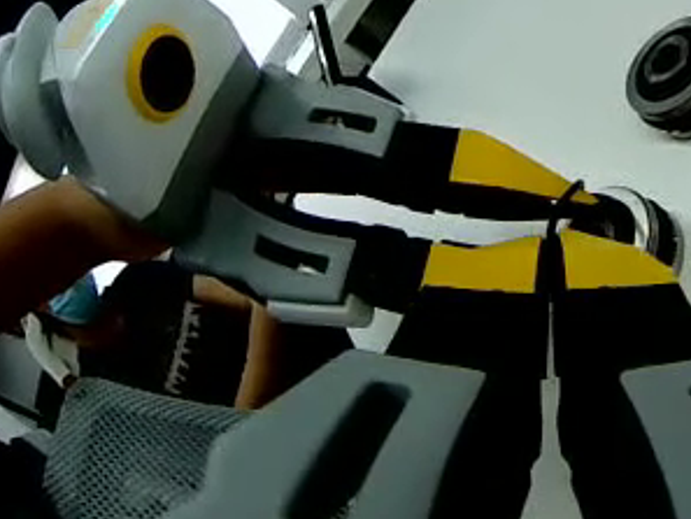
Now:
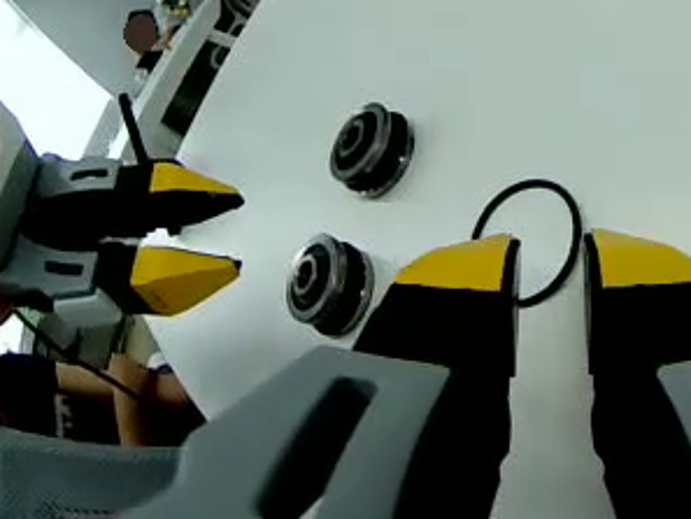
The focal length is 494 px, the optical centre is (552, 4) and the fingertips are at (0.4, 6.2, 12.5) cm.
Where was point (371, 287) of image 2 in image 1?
[682, 262]
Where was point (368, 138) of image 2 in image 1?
out of view
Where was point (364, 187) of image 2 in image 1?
[677, 125]
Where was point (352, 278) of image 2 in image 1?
[664, 245]
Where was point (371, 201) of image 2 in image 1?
[680, 144]
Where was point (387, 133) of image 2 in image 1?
out of view
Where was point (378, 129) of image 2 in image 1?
out of view
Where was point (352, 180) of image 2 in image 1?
[664, 115]
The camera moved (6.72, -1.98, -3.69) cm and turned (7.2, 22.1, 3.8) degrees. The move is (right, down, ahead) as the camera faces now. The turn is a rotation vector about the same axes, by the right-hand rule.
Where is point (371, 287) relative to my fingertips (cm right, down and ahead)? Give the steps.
Match in image 1: (682, 262)
Lens distortion: too large to triangulate
Depth by eye: about 16.5 cm
Right of the camera: about -7.3 cm
Down from the camera: about 11.4 cm
Offset = (right, down, depth) - fingertips = (-7.3, 11.4, 16.5) - (0.4, 6.2, 12.5) = (-7.7, 5.2, 4.0) cm
Would the fingertips close on that exact spot? no
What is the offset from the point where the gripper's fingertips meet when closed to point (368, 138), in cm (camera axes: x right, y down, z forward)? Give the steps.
Match in image 1: out of view, so can't triangulate
Depth by eye: about 20.1 cm
Right of the camera: about -8.1 cm
Down from the camera: about 5.9 cm
Offset = (right, down, depth) - fingertips = (-8.1, 5.9, 20.1) - (0.4, 6.2, 12.5) = (-8.5, -0.3, 7.6) cm
Would the fingertips close on that exact spot? no
